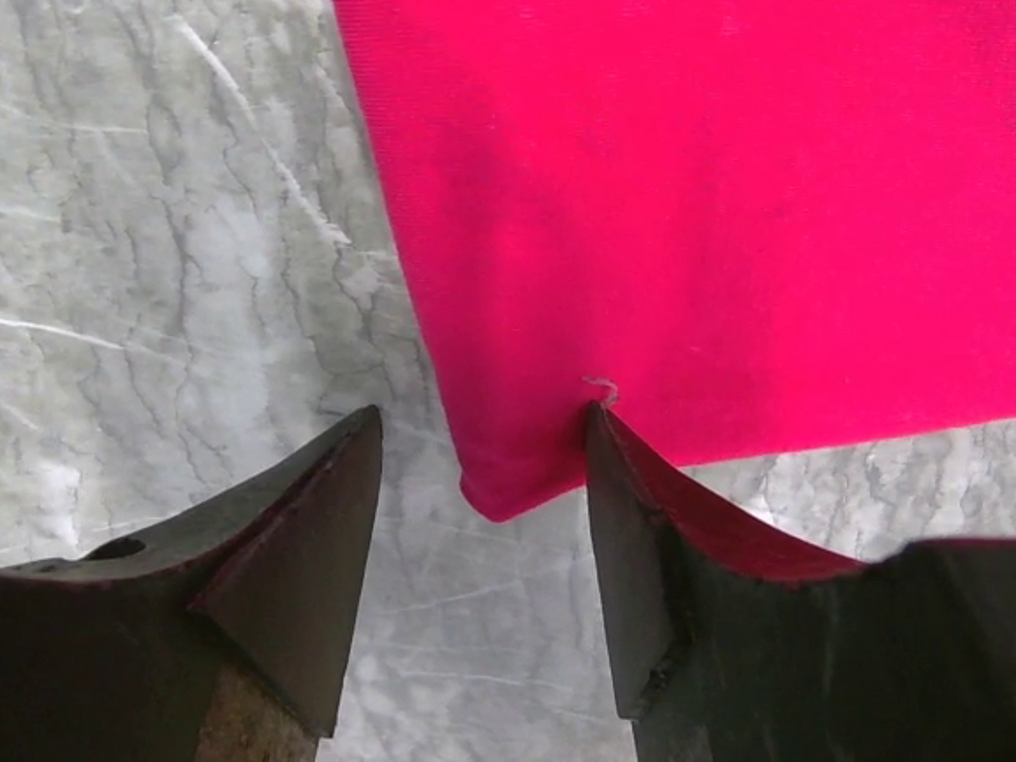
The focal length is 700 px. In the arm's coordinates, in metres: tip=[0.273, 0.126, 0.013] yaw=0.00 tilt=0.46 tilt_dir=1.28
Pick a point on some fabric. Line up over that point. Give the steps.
Fabric: at (721, 168)
Going straight down, the gripper lands at: (480, 422)
Offset right in the image ~ 0.045 m
Offset up in the image ~ 0.054 m
Image right, in the arm's axes = (cos(yaw), sin(yaw)) = (cos(0.00), sin(0.00)) = (1.000, 0.000)
Image up, in the arm's axes = (-sin(yaw), cos(yaw)) = (0.000, 1.000)
Move = offset right * image right + offset up * image up = 0.045 * (1.000, 0.000) + 0.054 * (0.000, 1.000) = (0.045, 0.054) m
Target = tip + move = (0.273, 0.126) + (0.045, 0.054) = (0.318, 0.180) m
Distance to move = sqrt(0.045**2 + 0.054**2) = 0.070 m
Lined up before the move (within 0.02 m)? 0.070 >= 0.02, so no
